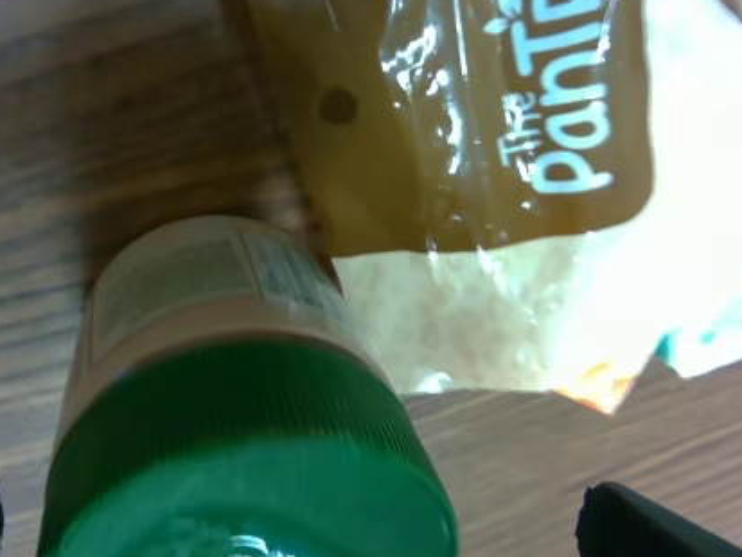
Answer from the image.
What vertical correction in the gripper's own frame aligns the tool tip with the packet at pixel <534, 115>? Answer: 0.057 m up
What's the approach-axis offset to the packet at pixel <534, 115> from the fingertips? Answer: 0.040 m
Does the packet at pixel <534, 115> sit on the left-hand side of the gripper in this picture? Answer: No
